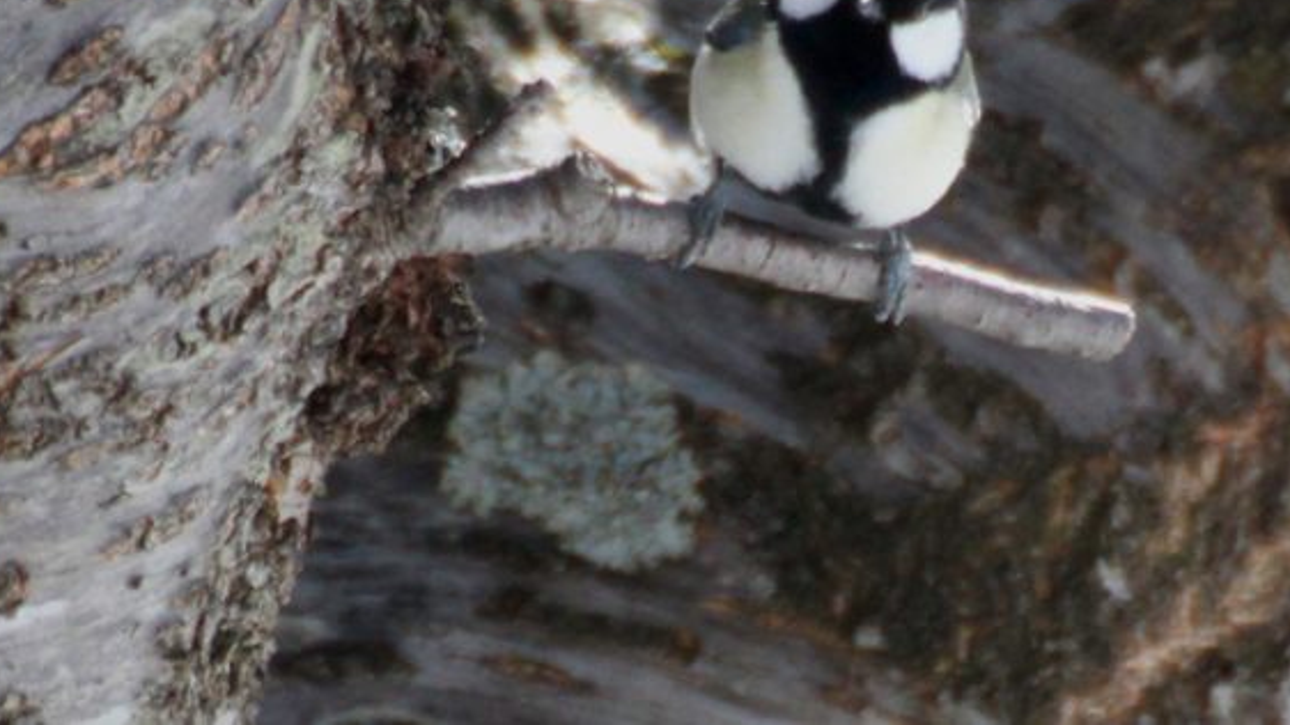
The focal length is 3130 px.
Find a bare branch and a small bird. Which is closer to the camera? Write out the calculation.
Bare branch: at (760, 255), depth ≈ 51.7 cm
Small bird: at (843, 88), depth ≈ 65.5 cm
Depths: 51.7 < 65.5
Closer: bare branch
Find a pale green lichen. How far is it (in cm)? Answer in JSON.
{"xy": [577, 460], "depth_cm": 53.2}
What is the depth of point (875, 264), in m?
0.525
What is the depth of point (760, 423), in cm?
54.0
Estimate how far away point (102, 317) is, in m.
0.423
